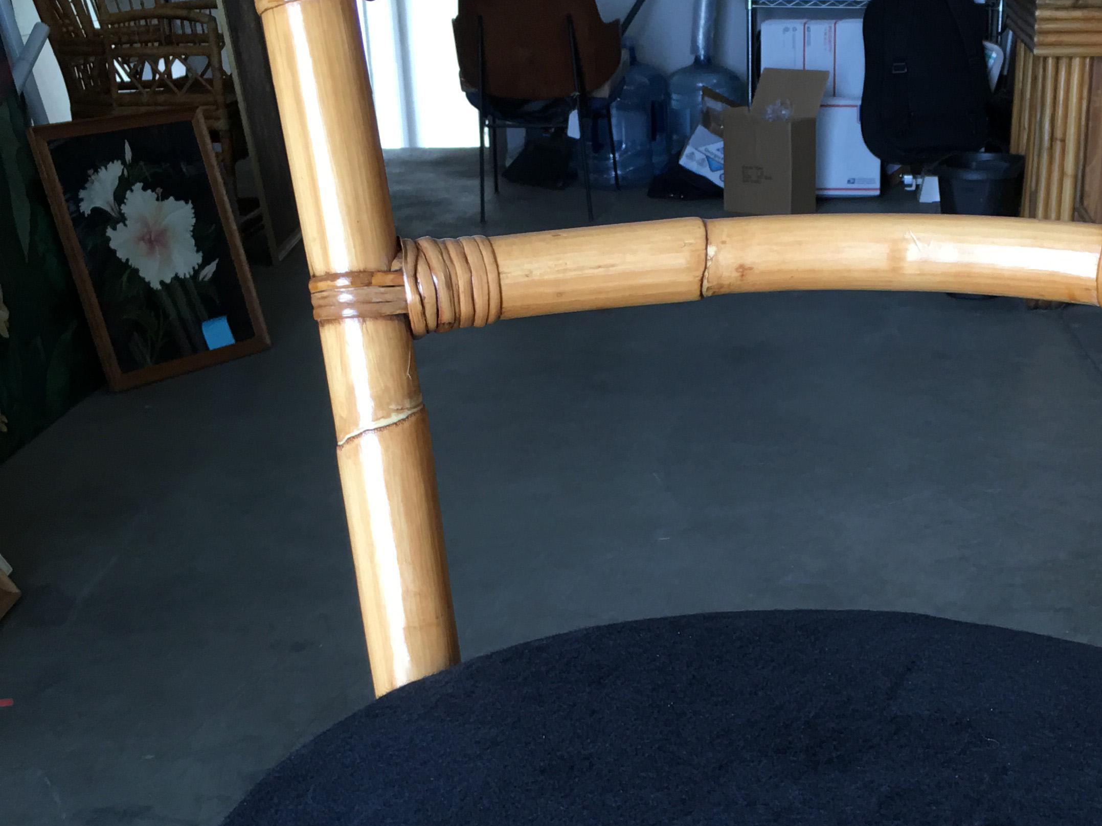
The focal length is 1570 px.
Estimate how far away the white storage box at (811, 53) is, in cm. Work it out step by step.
Opposite edges: (760, 58), (864, 58)
Real size ~ 34.2 cm
Size in pixels = 864 - 760 = 104 px
Distance = focal length * real size / size in pixels = 1570 * 34.2 / 104 = 516.3 cm
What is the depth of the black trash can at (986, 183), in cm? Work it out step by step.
Opposite edges: (938, 183), (1023, 183)
Real size ~ 21.4 cm
Size in pixels = 1023 - 938 = 85 px
Distance = focal length * real size / size in pixels = 1570 * 21.4 / 85 = 395.3 cm
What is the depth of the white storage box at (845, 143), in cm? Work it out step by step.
Opposite edges: (848, 102), (848, 196)
Real size ~ 31.2 cm
Size in pixels = 196 - 102 = 94 px
Distance = focal length * real size / size in pixels = 1570 * 31.2 / 94 = 521.1 cm
